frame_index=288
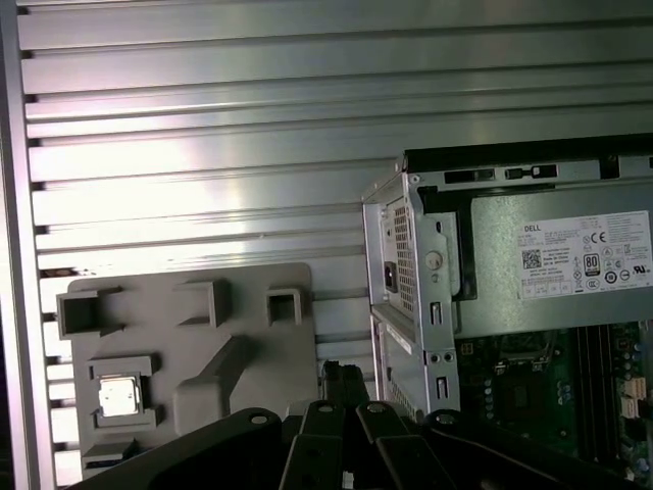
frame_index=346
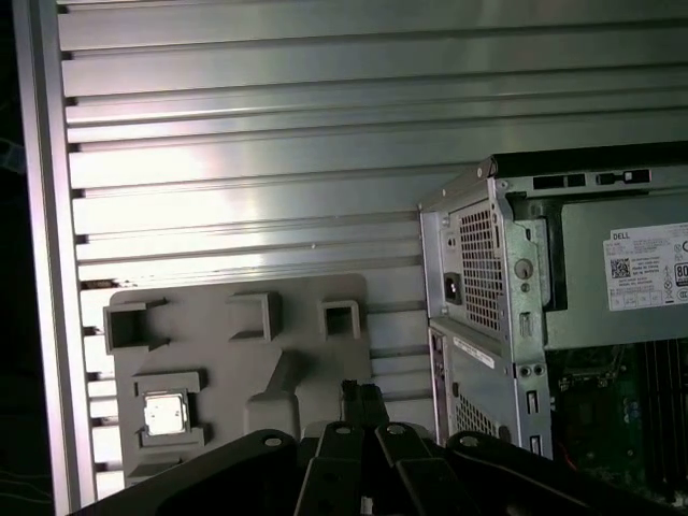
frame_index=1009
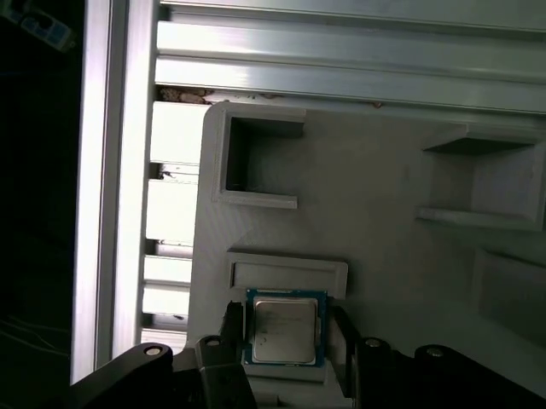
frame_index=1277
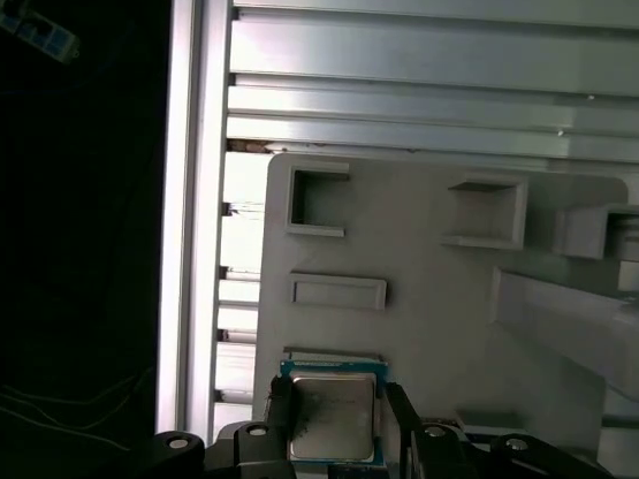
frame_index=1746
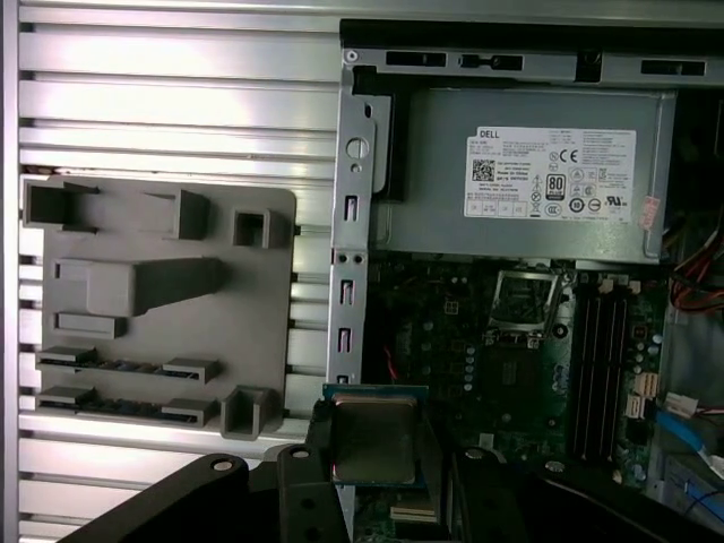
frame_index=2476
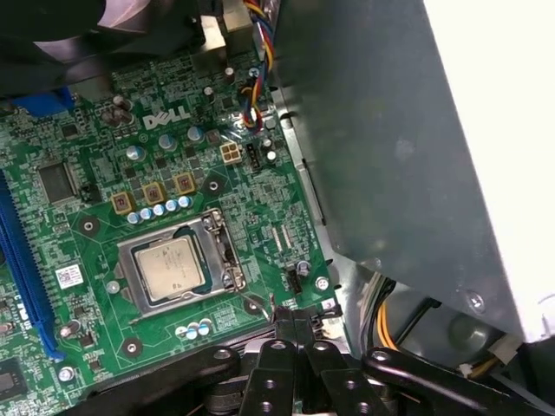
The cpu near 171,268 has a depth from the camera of 197 millimetres.
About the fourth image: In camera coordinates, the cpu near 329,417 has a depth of 157 millimetres.
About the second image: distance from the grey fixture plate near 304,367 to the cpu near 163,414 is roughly 122 millimetres
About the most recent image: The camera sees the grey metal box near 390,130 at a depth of 98 millimetres.
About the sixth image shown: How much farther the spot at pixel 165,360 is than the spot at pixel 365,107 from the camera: 94 millimetres.
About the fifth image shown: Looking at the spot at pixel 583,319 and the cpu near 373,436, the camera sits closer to the cpu near 373,436.
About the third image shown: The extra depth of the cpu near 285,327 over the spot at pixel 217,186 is 27 millimetres.
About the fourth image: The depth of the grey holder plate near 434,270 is 277 millimetres.
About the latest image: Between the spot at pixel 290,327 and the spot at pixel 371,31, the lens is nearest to the spot at pixel 371,31.
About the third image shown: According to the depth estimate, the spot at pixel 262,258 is 160 millimetres from the camera.
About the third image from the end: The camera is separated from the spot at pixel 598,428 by 279 millimetres.
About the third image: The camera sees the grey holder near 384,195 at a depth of 166 millimetres.
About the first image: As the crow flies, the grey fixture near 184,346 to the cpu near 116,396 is 69 millimetres.
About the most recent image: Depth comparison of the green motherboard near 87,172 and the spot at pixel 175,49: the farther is the green motherboard near 87,172.
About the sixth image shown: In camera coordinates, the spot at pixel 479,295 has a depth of 82 millimetres.
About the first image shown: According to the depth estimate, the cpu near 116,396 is 349 millimetres from the camera.
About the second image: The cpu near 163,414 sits 350 millimetres from the camera.
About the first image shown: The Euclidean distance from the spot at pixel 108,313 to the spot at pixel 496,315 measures 322 millimetres.
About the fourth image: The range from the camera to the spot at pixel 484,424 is 262 millimetres.
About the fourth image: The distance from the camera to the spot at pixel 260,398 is 284 millimetres.
